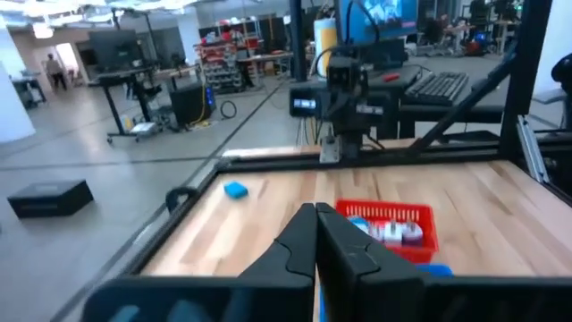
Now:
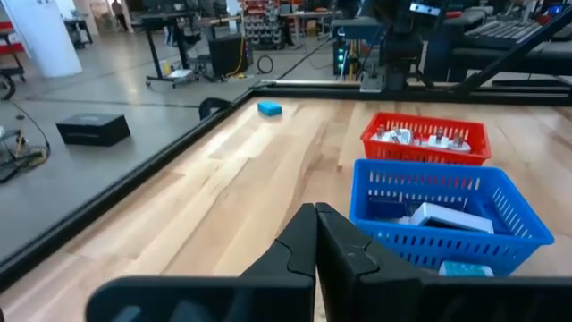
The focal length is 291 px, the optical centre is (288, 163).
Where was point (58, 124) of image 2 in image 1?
[10, 199]
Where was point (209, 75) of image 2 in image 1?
[173, 125]
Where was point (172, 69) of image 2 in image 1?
[133, 123]
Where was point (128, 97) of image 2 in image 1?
[88, 156]
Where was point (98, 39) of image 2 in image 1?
[52, 96]
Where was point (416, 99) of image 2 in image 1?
[372, 164]
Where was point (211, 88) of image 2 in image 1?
[176, 138]
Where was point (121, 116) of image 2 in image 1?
[83, 182]
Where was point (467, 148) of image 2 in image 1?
[419, 232]
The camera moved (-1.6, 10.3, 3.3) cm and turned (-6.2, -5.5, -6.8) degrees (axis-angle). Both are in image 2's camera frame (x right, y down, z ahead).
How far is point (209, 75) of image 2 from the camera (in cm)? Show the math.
Match in image 1: (173, 125)
Lens distortion: small
With the camera's turn undone = (173, 125) rotated by (6.2, 5.5, 6.8) degrees = (209, 82)
Shift in y = 82 - 75 = 7 px, too small to triangulate
Estimated depth ~ 406.3 cm
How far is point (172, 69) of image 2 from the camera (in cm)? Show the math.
Match in image 1: (133, 123)
Lens distortion: small
With the camera's turn undone = (133, 123) rotated by (6.2, 5.5, 6.8) degrees = (171, 77)
Shift in y = 77 - 69 = 8 px, too small to triangulate
Estimated depth ~ 415.7 cm
